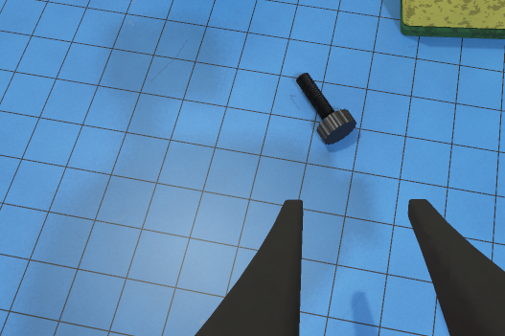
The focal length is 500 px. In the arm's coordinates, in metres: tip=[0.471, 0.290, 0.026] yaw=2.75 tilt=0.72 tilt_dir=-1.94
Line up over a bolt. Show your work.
Bolt: pixel (332, 120)
Spot straight below the gripper: (344, 259)
Gap right in the picture ≈ -0.004 m
Gap up in the picture ≈ 0.049 m
Picture right, in the arm's axes = (cos(yaw), sin(yaw)) = (cos(2.75), sin(2.75)) = (-0.924, 0.382)
Picture up, in the arm's axes = (-sin(yaw), cos(yaw)) = (-0.382, -0.924)
Move = gap right · picture right + gap up · picture up = -0.004 · (-0.924, 0.382) + 0.049 · (-0.382, -0.924) = (-0.015, -0.047) m
Target = tip + move = (0.471, 0.290) + (-0.015, -0.047) = (0.456, 0.243) m
Length of the move = √((-0.015)² + (-0.047)²) = 0.049 m
Lined up before moving (within 0.02 m)? 0.049 ≥ 0.02, so no
